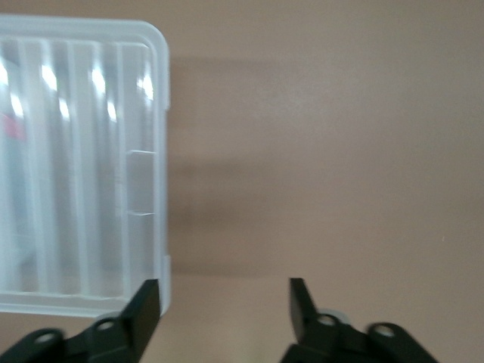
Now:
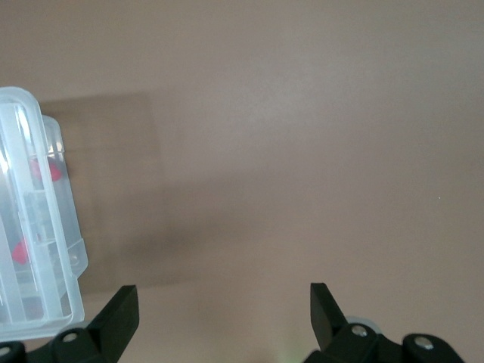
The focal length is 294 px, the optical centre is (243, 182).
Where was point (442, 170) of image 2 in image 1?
[452, 214]
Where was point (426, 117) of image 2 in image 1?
[448, 152]
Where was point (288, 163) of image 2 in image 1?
[284, 173]
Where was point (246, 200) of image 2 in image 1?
[231, 204]
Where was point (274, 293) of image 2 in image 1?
[242, 309]
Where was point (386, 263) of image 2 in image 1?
[369, 302]
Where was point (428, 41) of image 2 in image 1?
[469, 68]
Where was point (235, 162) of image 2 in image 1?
[226, 160]
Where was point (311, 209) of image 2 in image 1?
[300, 227]
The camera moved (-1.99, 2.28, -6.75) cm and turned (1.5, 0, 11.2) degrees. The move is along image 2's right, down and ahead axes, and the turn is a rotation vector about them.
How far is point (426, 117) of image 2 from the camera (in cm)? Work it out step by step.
In image 1: (448, 152)
Lens distortion: small
Without the rotation = (448, 152) rotated by (-1.5, 0, -11.2) degrees = (438, 121)
Parallax in x = 438 − 426 = 12 px
Pixels from centre = 438 − 243 = 195 px
Depth = (focal length × move right − pixels from centre × move ahead) ÷ parallax = (294 × (-1.99) − 195 × (-6.75)) ÷ 12 = (-585.06 − (-1316.25)) ÷ 12 = 731.19 ÷ 12 = 60.9 cm
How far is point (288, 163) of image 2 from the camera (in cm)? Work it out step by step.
In image 1: (284, 173)
Lens distortion: small
Without the rotation = (284, 173) rotated by (-1.5, 0, -11.2) degrees = (282, 173)
Parallax in y = 173 − 163 = 10 px
Pixels from centre = 173 − 182 = -9 px
Depth = (focal length × move down − pixels from centre × move ahead) ÷ parallax = (294 × 2.28 − (-9) × (-6.75)) ÷ 10 = (670.32 − 60.75) ÷ 10 = 609.57 ÷ 10 = 61.0 cm
